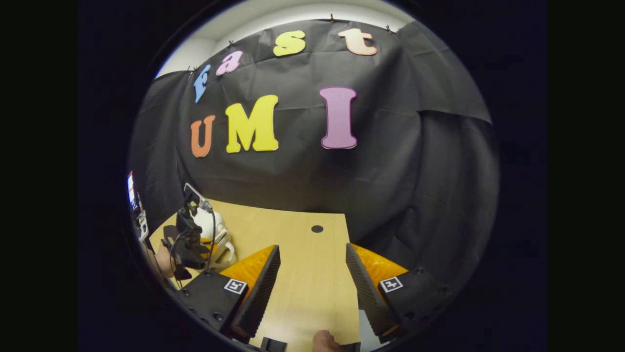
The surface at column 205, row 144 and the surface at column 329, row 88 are 31 inches apart.
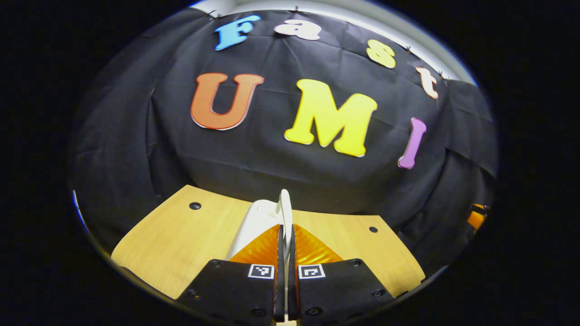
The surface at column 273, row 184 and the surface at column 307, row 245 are 19 inches apart.
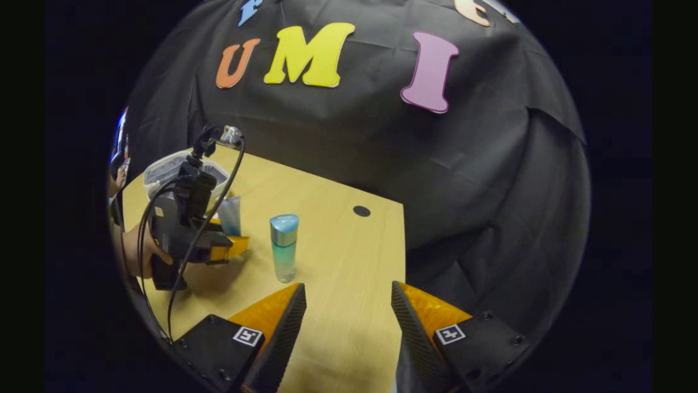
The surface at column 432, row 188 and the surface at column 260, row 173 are 26 inches apart.
